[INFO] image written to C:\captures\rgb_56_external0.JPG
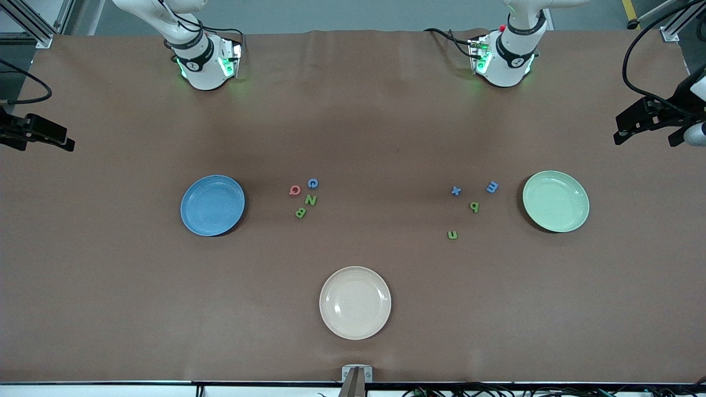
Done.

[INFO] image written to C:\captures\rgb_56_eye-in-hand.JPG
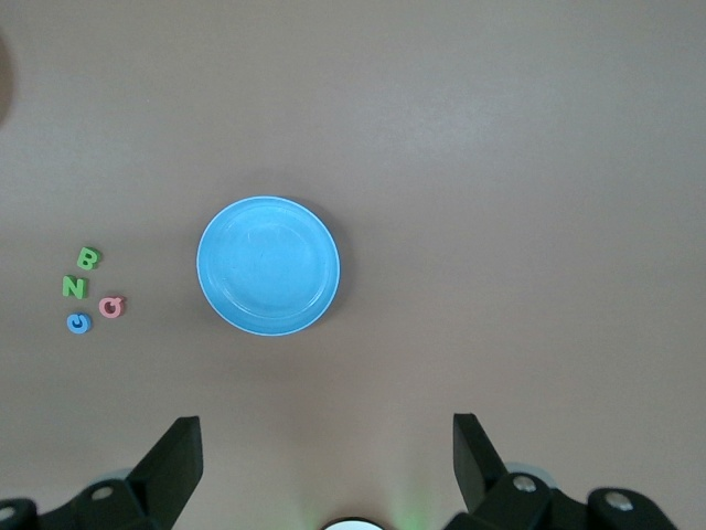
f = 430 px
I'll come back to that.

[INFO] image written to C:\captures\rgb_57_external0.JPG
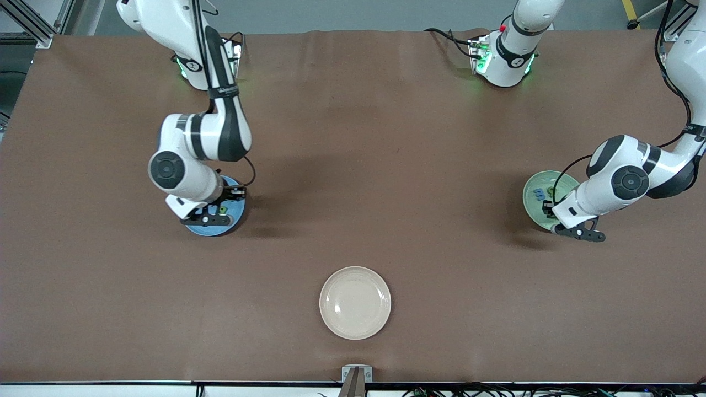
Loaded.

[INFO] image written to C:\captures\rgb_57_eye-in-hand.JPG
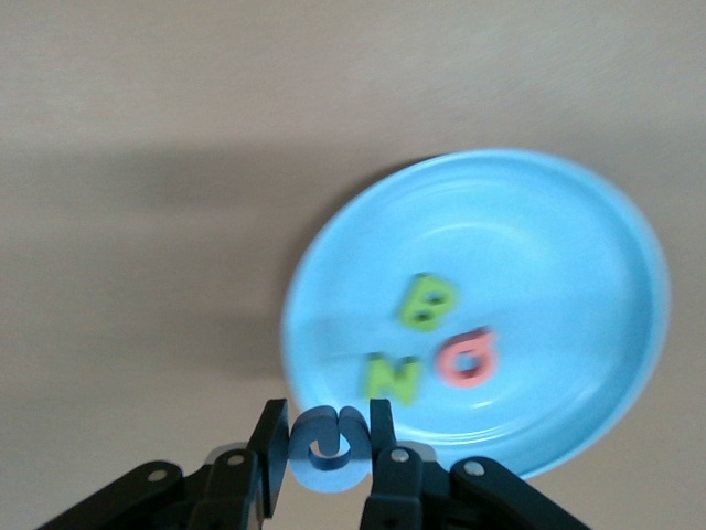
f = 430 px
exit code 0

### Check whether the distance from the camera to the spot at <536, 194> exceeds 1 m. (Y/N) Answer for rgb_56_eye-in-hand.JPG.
N

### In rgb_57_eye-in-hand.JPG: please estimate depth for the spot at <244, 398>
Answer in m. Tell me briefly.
The distance between the lens and the spot at <244, 398> is 0.262 m.

